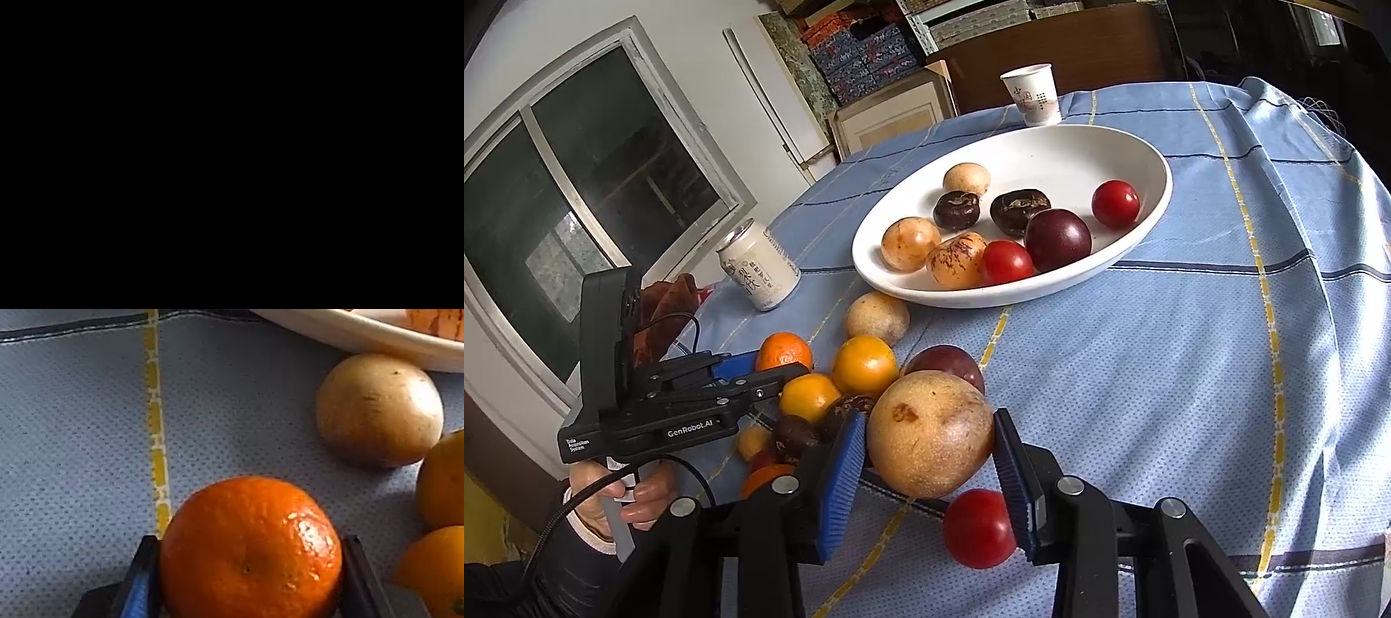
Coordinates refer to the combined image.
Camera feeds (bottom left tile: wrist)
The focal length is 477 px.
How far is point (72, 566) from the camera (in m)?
0.130
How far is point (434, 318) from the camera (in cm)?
18.0
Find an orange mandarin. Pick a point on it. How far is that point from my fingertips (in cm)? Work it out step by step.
Where the fingertips would meet: pixel (248, 556), depth ~ 13.1 cm
Orange mandarin: pixel (252, 569), depth ~ 9.8 cm
Ahead = object depth - fingertip depth = 9.8 - 13.1 = -3.3 cm
Right of the fingertips ~ 0.1 cm
Down from the fingertips ~ -0.6 cm
Straight-line distance = sqrt(ahead**2 + right**2 + down**2) = sqrt((-3.3)**2 + 0.1**2 + (-0.6)**2) = 3.4 cm
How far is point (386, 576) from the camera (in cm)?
13.9
